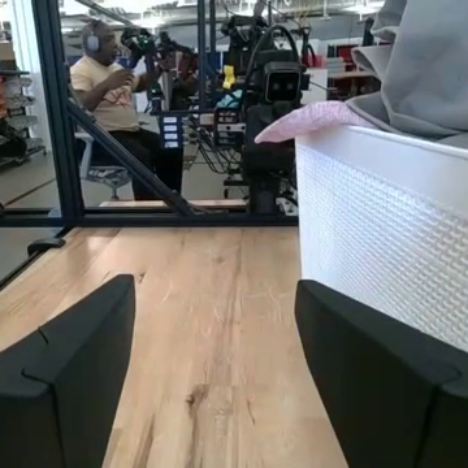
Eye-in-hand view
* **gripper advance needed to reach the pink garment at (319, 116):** 7.1 in.
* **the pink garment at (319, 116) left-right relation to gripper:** Right.
